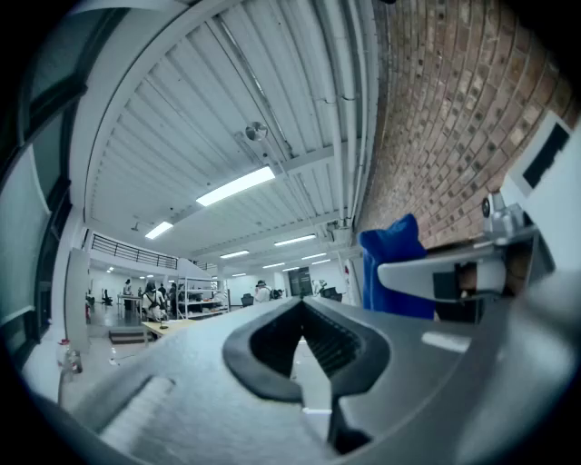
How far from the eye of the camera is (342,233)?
3.88 meters

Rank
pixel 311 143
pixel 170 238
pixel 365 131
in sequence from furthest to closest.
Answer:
pixel 170 238 > pixel 311 143 > pixel 365 131

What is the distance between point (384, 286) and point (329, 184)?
245.7cm

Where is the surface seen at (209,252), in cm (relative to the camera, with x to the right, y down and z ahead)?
(-294.1, 78.0, 411.6)

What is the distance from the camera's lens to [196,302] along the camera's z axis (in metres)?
3.58

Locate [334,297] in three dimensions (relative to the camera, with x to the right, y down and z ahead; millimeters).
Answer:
(677, 1198, 2218)

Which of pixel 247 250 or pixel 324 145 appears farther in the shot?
pixel 247 250

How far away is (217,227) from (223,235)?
54.1cm

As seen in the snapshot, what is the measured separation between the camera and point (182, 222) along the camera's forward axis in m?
2.22

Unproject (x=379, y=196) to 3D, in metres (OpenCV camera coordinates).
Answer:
(1.060, -0.427, 1.564)

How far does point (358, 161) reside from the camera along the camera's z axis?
152.8 centimetres

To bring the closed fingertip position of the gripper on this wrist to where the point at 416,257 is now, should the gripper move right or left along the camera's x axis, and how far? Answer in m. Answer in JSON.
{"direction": "right", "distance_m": 0.102}

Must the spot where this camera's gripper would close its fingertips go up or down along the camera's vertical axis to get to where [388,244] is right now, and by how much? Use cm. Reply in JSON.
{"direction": "up", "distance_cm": 4.0}

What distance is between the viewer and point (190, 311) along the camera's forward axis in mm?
3546

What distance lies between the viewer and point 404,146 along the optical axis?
2.520 ft

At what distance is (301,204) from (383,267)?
275.2 cm

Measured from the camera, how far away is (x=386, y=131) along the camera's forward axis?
2.960ft

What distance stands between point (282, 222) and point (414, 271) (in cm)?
339.5

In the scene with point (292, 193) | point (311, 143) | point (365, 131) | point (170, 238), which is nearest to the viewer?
point (365, 131)

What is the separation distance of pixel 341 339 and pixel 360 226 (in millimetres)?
3308

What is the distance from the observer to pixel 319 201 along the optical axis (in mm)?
2813

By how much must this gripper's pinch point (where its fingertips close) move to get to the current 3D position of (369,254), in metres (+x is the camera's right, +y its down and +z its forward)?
(0.065, -0.029, 0.014)

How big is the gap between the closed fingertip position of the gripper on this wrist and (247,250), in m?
4.32

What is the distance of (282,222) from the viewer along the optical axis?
3.46m

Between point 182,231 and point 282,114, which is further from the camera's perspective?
point 182,231

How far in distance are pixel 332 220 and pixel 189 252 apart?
5126 millimetres

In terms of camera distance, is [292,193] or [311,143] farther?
[292,193]
